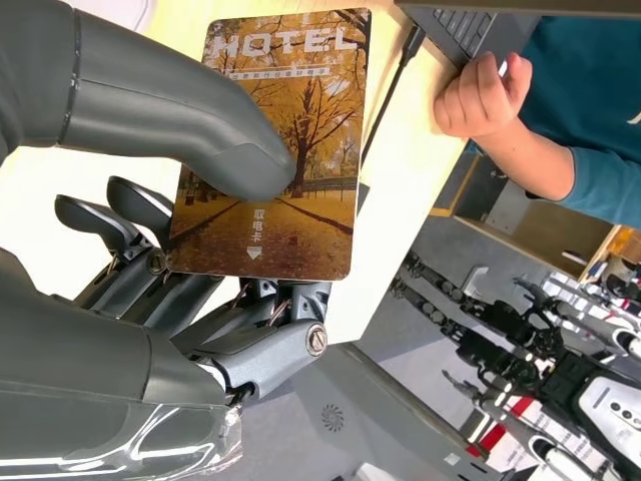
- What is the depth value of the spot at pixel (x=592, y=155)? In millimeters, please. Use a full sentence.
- The spot at pixel (x=592, y=155) sits 698 millimeters from the camera.
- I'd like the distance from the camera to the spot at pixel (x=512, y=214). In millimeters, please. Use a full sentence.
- Measured from the camera, the spot at pixel (x=512, y=214) is 2981 millimeters away.
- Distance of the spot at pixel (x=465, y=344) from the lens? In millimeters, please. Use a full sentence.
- The depth of the spot at pixel (x=465, y=344) is 2259 millimeters.
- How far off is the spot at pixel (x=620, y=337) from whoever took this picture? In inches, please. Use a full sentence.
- The spot at pixel (x=620, y=337) lies at roughly 78.0 inches from the camera.
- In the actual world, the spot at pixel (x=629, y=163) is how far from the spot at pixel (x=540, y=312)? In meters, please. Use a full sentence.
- The segment joining the spot at pixel (x=629, y=163) and the spot at pixel (x=540, y=312) has a length of 1.666 meters.
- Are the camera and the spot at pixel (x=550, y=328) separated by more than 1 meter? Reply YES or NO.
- YES.
